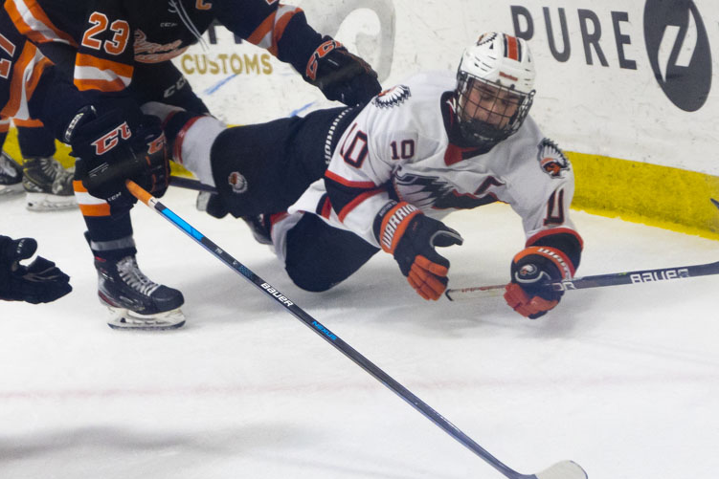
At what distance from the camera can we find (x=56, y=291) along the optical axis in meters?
5.42

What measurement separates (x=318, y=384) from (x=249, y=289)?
1528 mm

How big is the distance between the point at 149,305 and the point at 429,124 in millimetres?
1149

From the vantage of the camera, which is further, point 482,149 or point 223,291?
point 223,291

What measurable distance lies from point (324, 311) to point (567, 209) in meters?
0.96

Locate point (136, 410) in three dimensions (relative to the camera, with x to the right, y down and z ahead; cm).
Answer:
(-52, 40, 644)

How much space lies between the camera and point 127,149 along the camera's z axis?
710cm

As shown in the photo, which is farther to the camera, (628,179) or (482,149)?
(628,179)

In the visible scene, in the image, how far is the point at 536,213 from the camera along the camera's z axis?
22.3ft

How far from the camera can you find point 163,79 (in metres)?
7.87

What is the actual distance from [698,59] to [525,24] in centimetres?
96

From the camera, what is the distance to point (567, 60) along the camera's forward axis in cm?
839

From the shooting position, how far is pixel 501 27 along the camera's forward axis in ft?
28.3

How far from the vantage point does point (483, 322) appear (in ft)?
23.0

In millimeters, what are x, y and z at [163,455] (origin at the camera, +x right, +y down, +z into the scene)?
(-418, 461, 5917)

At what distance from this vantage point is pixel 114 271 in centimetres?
758

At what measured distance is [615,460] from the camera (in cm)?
534

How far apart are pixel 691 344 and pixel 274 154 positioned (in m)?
1.55

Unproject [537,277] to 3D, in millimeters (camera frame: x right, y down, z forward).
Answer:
(414, 89, 6509)

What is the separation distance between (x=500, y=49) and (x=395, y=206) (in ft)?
1.87
